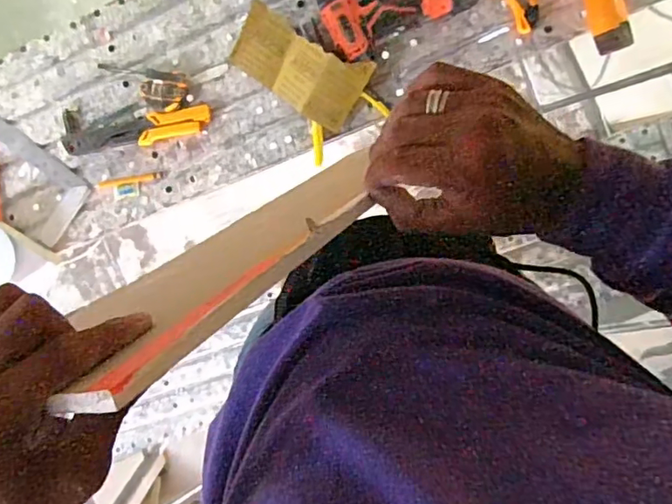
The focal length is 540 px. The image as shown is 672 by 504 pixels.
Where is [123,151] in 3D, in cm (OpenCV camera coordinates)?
(-40.7, -19.2, 98.2)

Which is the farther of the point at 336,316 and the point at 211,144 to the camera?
the point at 211,144

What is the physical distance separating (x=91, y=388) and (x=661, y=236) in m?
0.33

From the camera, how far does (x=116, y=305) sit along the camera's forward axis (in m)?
0.53

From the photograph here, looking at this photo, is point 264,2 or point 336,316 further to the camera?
point 264,2

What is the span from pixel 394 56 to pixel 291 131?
0.22 m

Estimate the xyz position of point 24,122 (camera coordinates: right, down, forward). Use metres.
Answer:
(-0.597, -0.248, 0.962)

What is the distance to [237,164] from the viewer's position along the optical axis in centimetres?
99.5

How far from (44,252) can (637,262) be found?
1.00 meters

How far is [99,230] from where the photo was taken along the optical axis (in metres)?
1.01

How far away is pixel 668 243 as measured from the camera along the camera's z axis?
0.36m

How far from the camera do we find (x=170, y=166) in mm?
993

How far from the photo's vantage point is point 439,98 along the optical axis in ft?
1.12

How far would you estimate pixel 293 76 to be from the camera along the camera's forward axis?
0.96 metres

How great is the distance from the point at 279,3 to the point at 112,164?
427 mm

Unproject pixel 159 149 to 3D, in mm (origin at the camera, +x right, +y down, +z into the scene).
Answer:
(-336, -193, 981)

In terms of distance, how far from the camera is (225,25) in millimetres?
957

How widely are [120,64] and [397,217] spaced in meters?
0.81

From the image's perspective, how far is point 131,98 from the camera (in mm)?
970

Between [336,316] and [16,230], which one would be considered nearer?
[336,316]

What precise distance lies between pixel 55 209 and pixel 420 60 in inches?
29.01
